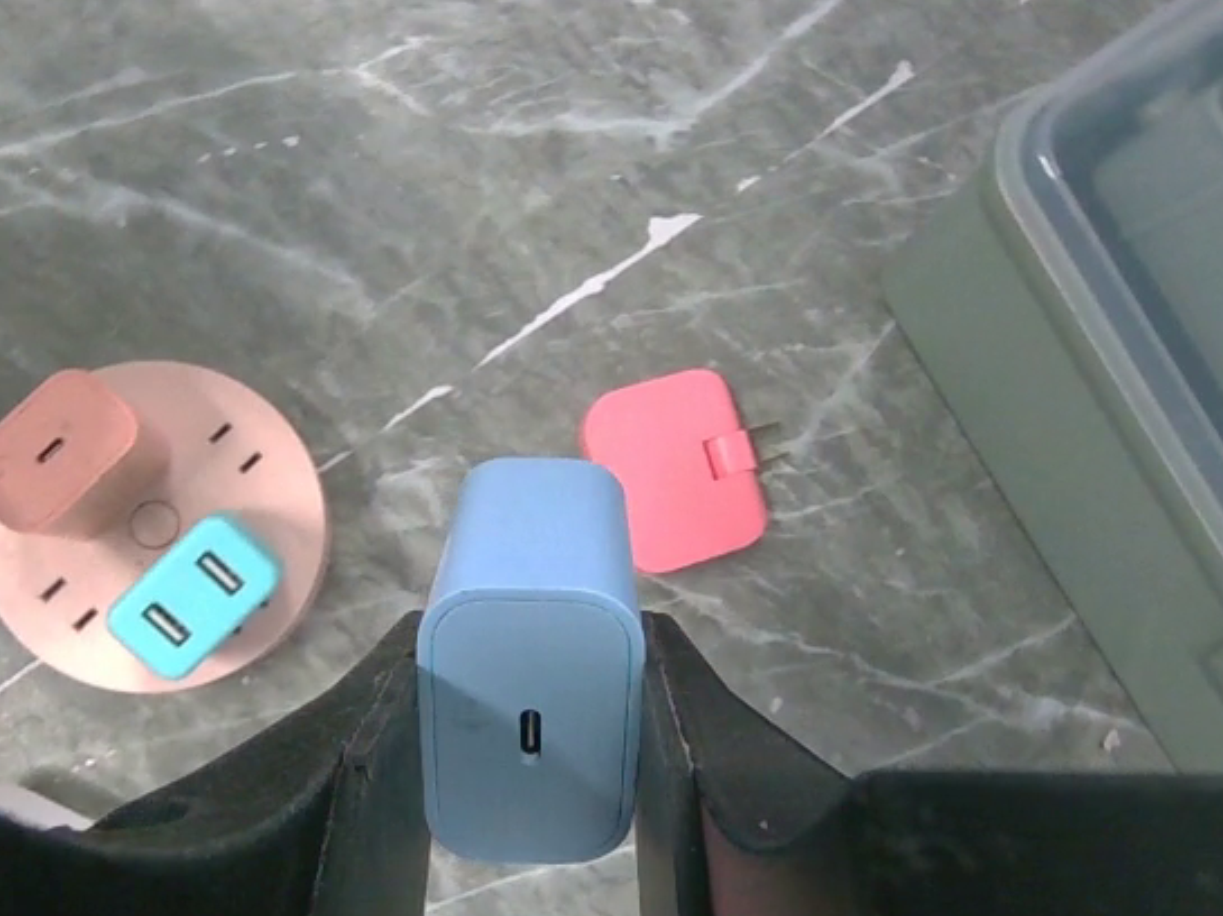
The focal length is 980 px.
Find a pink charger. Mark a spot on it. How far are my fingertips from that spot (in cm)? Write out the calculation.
Where the fingertips would meet: pixel (545, 636), depth ≈ 14.9 cm
Pink charger: pixel (660, 434), depth ≈ 33.8 cm
Ahead = object depth - fingertip depth = 33.8 - 14.9 = 18.9 cm
Right of the fingertips ≈ 3.3 cm
Down from the fingertips ≈ -4.6 cm
Distance = √(ahead² + right² + down²) = √(18.9² + 3.3² + (-4.6)²) = 19.7 cm
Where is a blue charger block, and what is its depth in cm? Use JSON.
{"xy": [528, 625], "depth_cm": 11.7}
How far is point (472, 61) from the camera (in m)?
0.35
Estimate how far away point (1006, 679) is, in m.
0.37
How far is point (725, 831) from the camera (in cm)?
6.8
